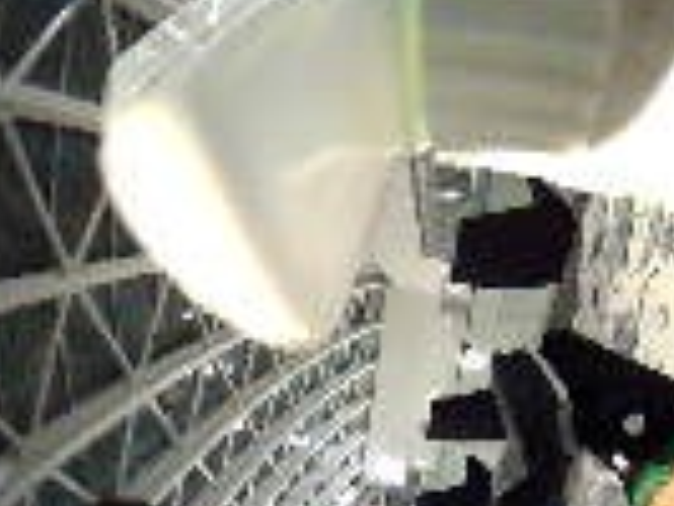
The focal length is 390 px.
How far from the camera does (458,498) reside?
314.0cm

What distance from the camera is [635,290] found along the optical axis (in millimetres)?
297

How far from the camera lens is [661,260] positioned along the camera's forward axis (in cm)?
25.3

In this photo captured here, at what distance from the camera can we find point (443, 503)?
3.185 metres

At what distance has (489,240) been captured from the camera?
2.317 m
